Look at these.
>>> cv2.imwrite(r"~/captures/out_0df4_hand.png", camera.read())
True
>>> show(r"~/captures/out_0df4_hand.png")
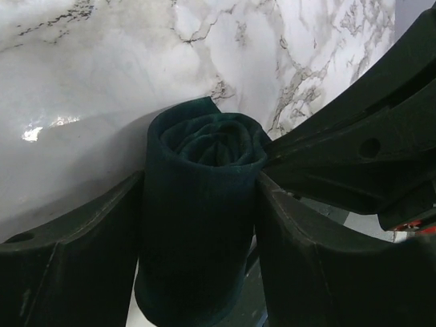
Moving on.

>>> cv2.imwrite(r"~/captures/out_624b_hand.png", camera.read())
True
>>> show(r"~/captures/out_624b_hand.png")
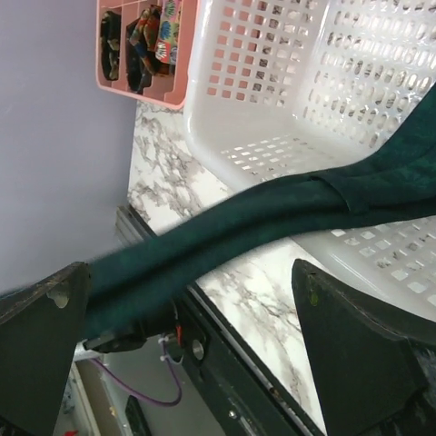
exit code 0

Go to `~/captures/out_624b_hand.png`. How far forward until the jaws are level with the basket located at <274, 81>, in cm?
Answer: 22.7 cm
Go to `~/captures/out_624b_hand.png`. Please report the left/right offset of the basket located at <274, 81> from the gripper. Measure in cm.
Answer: 7.3 cm right
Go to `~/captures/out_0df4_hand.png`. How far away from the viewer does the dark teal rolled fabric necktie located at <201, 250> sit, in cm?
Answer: 12.3 cm
